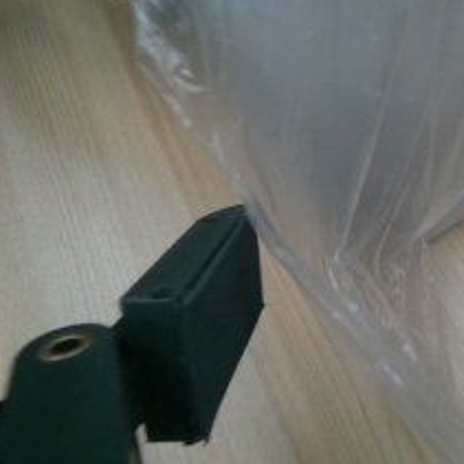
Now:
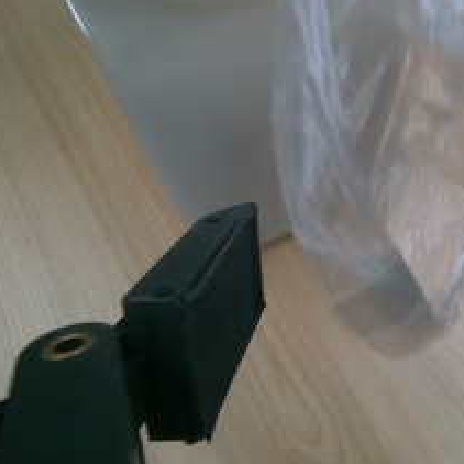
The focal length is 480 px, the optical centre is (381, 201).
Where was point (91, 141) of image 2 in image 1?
[185, 121]
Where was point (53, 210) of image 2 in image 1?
[144, 196]
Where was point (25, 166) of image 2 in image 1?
[116, 144]
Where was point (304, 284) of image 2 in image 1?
[419, 306]
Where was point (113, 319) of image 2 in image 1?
hidden
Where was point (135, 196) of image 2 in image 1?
[230, 187]
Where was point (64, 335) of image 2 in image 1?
on the gripper
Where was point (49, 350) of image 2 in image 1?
on the gripper
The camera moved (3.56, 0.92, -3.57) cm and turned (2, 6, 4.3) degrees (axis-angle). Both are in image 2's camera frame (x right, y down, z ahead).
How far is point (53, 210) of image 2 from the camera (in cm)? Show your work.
Match in image 1: (144, 196)
Lens distortion: small
Without the rotation = (144, 196) rotated by (-2, -6, -4.3) degrees = (79, 234)
Parallax in x = 79 − 53 = 26 px
Pixels from centre = 79 − 381 = -302 px
Depth = (focal length × move right − pixels from centre × move ahead) ÷ parallax = (480 × 3.56 − (-302) × (-3.57)) ÷ 26 = (1708.8 − 1078.14) ÷ 26 = 630.66 ÷ 26 = 24.3 cm
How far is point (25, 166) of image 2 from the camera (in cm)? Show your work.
Match in image 1: (116, 144)
Lens distortion: too large to triangulate
Estimated depth ≈ 24.4 cm
